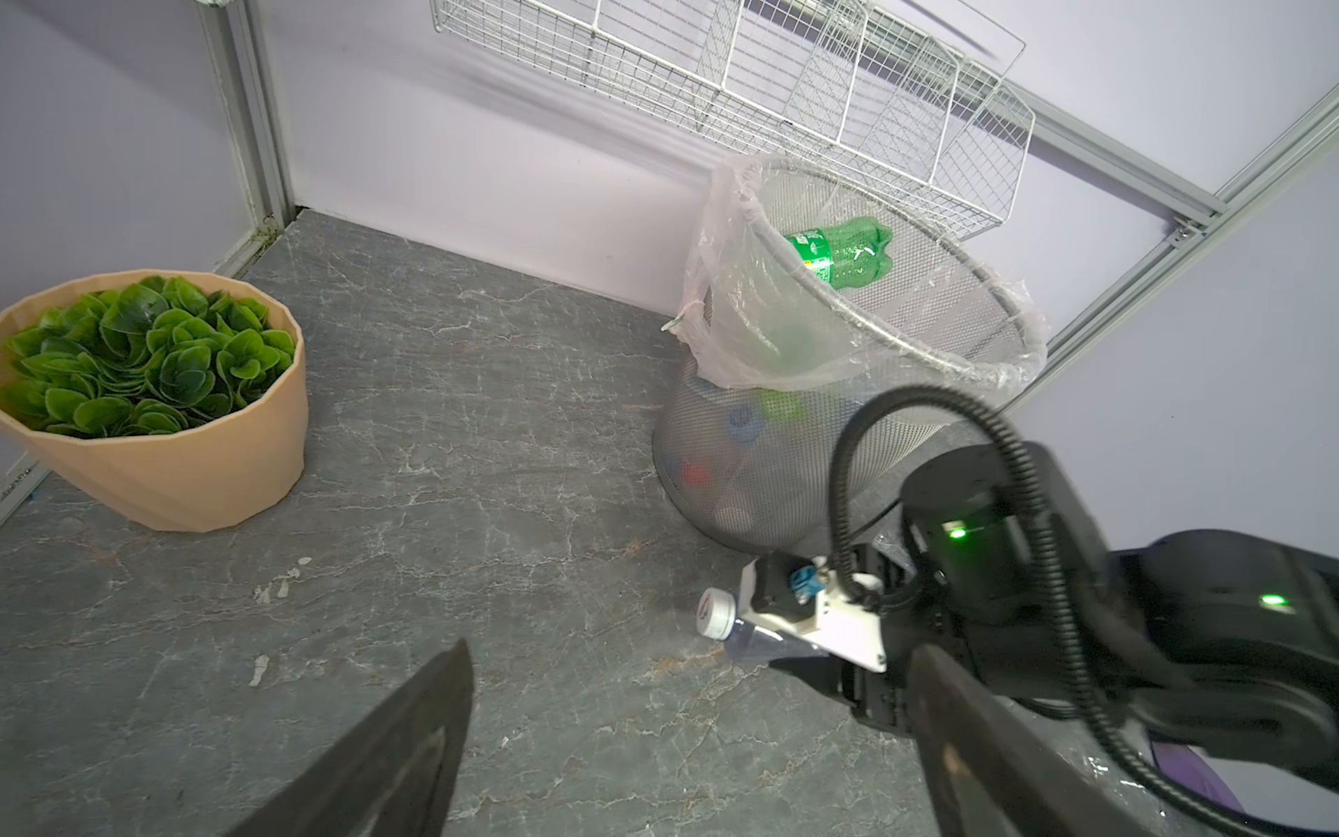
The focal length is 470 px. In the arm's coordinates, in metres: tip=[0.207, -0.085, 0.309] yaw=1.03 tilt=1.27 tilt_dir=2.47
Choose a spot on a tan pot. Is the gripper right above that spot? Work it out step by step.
Tan pot: pixel (217, 471)
Spot straight below the gripper: below the picture
Offset right in the picture ≈ -0.212 m
Offset up in the picture ≈ 0.153 m
Picture right, in the arm's axes = (cos(yaw), sin(yaw)) = (cos(1.03), sin(1.03)) = (0.515, 0.857)
Picture up, in the arm's axes = (-sin(yaw), cos(yaw)) = (-0.857, 0.515)
Move = offset right × picture right + offset up × picture up = -0.212 × (0.515, 0.857) + 0.153 × (-0.857, 0.515) = (-0.240, -0.103) m
New position = tip + move = (0.207, -0.085) + (-0.240, -0.103) = (-0.033, -0.188) m
Length of the move = √((-0.240)² + (-0.103)²) = 0.261 m
Lined up (within 0.02 m)? 0.261 ≥ 0.02, so no
